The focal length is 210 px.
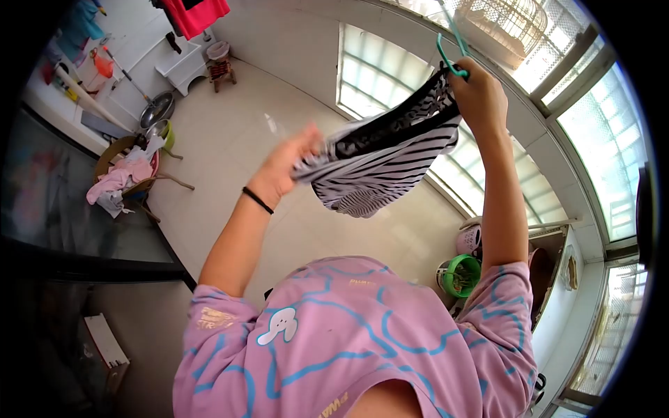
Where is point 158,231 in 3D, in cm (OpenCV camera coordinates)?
(-124.6, 11.8, 122.8)

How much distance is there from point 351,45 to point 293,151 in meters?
1.074

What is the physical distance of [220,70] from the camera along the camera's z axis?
1409 millimetres

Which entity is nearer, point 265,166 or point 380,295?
point 380,295

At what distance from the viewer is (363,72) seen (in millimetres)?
1088

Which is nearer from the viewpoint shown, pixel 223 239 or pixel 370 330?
pixel 370 330

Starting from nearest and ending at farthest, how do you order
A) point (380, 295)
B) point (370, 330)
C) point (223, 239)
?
point (370, 330) < point (380, 295) < point (223, 239)

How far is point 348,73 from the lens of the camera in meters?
1.168

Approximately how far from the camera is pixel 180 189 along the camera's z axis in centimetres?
145.7

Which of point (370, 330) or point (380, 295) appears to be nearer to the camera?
point (370, 330)

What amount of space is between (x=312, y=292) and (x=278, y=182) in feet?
0.566

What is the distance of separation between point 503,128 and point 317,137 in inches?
11.49

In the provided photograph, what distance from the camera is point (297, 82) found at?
147.8cm

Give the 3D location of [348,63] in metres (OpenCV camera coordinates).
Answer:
(0.141, -0.945, 1.076)

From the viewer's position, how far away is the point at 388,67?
938 millimetres

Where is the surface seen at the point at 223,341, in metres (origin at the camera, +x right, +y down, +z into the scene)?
(-0.109, 0.134, 0.180)

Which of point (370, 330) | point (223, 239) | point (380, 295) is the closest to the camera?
point (370, 330)

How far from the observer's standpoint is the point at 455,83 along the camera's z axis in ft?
0.666

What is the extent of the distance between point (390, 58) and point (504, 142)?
40.22 inches

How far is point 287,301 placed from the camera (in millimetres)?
259

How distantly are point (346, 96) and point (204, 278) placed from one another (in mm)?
1486

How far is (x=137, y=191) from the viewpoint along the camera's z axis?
99.7cm

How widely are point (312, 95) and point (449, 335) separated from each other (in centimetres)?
175.0
